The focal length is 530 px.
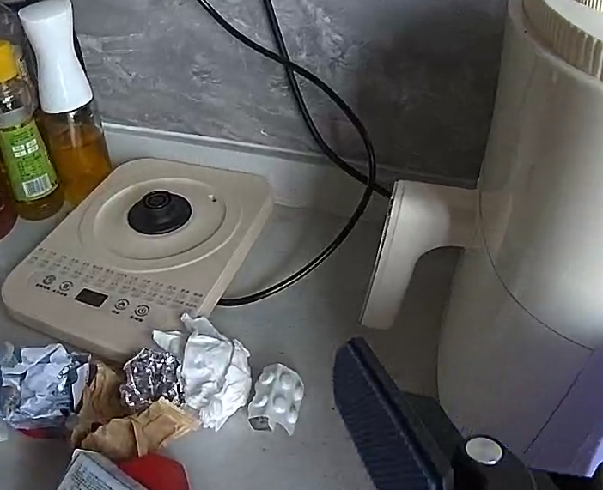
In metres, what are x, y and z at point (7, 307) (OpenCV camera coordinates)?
(-0.229, 0.054, 0.369)

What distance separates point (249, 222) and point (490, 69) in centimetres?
23.9

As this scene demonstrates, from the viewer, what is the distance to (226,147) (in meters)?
0.501

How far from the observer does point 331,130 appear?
0.463 metres

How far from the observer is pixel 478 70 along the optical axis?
1.272ft

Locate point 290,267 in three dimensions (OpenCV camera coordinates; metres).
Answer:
(-0.009, 0.019, 0.445)

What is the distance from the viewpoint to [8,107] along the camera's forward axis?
41.9 cm

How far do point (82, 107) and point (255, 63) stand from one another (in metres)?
0.170

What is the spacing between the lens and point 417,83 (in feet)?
1.351

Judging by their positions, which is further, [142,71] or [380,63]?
[142,71]

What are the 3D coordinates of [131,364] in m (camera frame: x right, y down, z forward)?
(-0.107, 0.079, 0.324)

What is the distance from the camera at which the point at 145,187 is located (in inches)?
19.15

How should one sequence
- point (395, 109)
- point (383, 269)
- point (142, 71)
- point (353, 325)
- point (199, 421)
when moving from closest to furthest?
point (199, 421) → point (383, 269) → point (353, 325) → point (395, 109) → point (142, 71)

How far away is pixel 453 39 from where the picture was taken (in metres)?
0.378

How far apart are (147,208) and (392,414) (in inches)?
14.89

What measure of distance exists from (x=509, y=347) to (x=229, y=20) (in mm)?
340

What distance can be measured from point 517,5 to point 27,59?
16.69 inches

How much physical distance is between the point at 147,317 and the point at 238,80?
23.0 centimetres

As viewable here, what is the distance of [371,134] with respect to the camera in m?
0.455

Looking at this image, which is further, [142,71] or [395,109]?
[142,71]

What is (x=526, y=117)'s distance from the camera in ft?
0.705

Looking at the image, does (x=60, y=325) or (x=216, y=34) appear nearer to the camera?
(x=60, y=325)

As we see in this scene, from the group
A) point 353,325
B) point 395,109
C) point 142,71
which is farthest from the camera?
point 142,71
